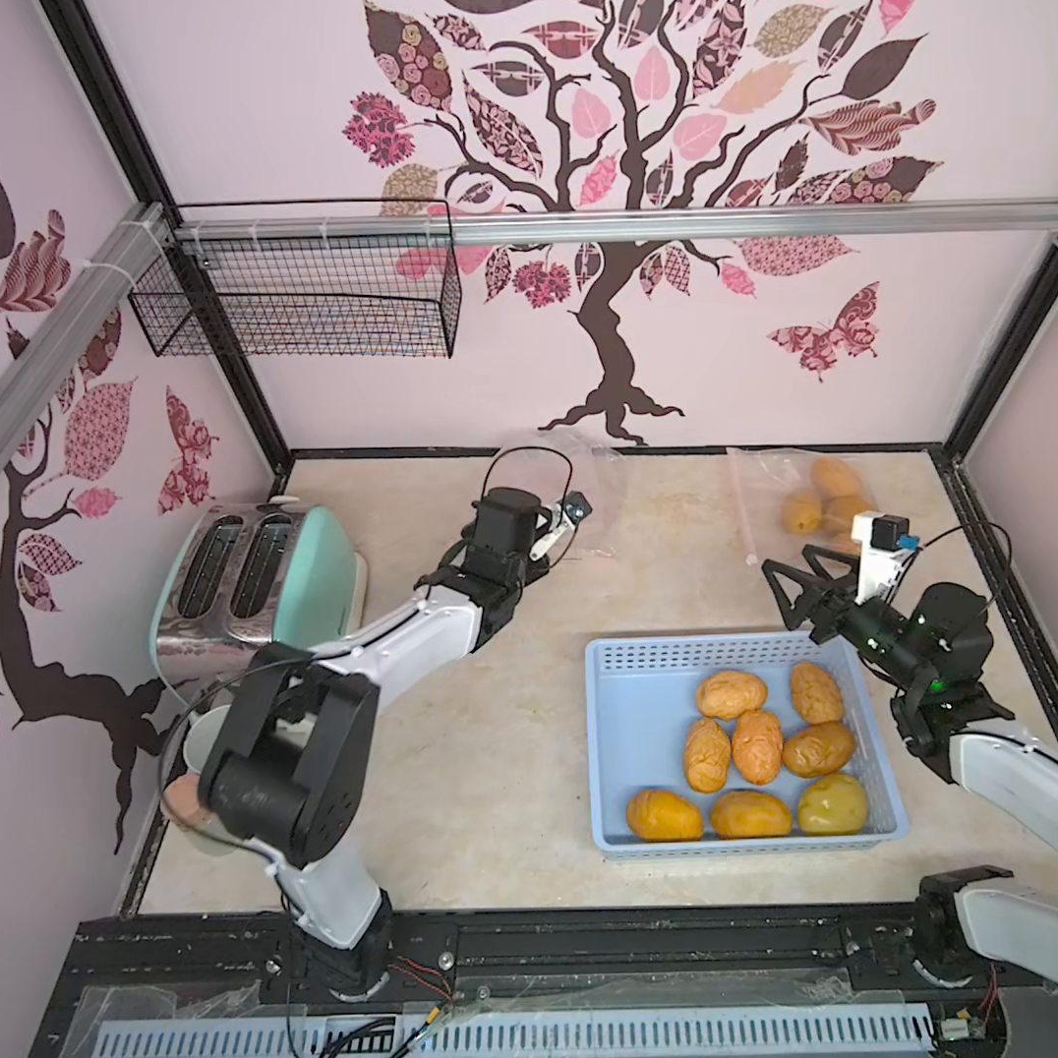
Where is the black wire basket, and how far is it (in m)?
(379, 296), 0.803 m
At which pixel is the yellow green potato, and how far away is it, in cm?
(836, 799), 82.2 cm
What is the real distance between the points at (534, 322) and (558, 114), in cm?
30.2
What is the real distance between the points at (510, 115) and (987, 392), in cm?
84.4
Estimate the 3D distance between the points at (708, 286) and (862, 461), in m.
0.415
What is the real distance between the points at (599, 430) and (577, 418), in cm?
4.3
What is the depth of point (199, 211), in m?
0.937
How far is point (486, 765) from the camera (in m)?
0.899
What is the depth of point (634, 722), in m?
0.933
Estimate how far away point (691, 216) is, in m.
0.958
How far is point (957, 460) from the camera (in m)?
1.272
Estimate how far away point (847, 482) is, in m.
1.142
